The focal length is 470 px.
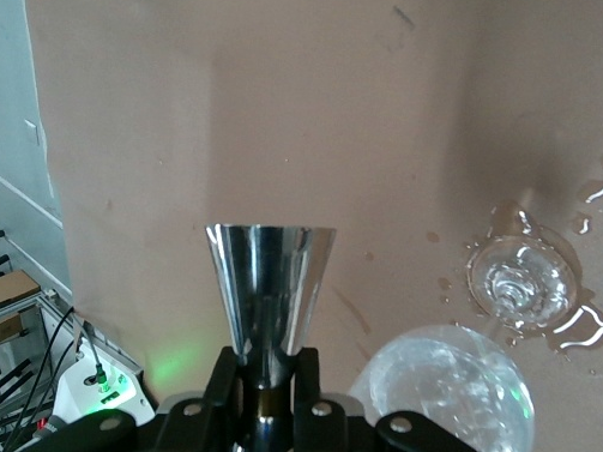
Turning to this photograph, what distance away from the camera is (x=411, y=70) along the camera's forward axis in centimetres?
30.6

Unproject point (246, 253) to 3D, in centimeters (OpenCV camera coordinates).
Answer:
(-1.6, 0.8, 13.3)

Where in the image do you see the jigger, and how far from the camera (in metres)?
(270,278), 0.134 metres

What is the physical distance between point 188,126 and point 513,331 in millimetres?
342

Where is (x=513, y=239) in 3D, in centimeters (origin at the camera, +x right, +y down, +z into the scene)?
(13.9, 0.9, 30.4)

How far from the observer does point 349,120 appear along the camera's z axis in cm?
34.8

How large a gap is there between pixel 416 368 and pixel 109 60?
0.464 m

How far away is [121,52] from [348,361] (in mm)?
394

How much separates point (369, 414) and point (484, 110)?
19.2 cm

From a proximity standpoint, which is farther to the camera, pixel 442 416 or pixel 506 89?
pixel 506 89

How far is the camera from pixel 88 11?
0.499m

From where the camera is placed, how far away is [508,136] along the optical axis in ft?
0.932

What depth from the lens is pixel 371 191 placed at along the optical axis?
0.358m

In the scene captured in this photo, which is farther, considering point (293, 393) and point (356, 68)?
point (356, 68)

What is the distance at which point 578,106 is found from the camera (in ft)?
0.841

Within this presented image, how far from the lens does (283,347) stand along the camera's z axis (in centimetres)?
14.0

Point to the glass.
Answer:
[451, 395]

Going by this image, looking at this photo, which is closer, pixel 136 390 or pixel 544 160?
pixel 544 160

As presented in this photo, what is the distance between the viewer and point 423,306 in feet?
1.198
